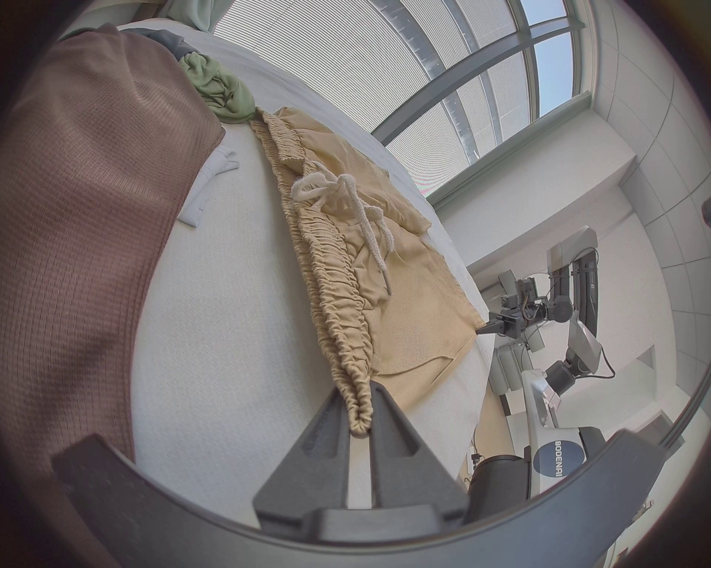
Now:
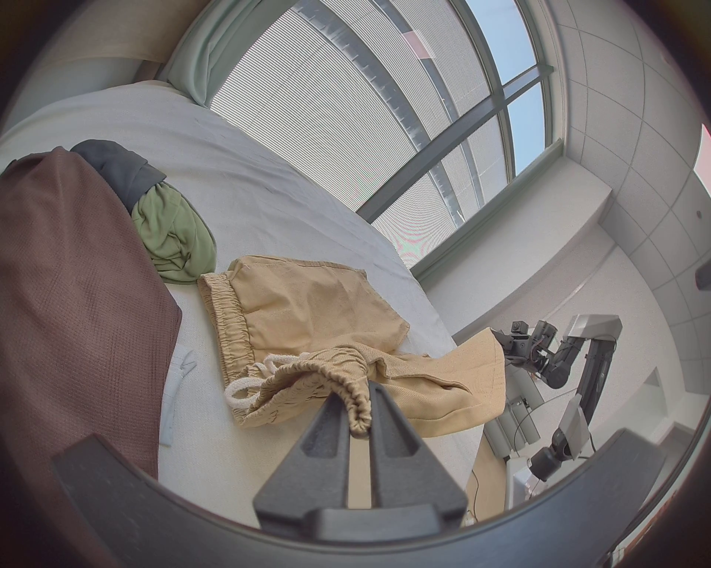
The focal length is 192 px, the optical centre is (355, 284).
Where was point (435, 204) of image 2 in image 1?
[448, 137]
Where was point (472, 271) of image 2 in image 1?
[484, 209]
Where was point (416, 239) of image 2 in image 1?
[428, 170]
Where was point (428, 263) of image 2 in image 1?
[438, 197]
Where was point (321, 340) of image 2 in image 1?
[360, 187]
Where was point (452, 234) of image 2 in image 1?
[464, 170]
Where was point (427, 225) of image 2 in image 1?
[441, 155]
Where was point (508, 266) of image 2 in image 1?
[521, 207]
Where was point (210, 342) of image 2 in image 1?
[254, 157]
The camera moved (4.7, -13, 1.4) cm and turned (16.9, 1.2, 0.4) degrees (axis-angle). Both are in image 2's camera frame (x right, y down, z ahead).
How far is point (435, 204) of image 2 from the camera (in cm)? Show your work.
Match in image 1: (448, 137)
Lens distortion: too large to triangulate
Depth by eye ≈ 160.3 cm
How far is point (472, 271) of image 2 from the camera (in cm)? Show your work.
Match in image 1: (484, 209)
Lens distortion: too large to triangulate
Depth by eye ≈ 185.6 cm
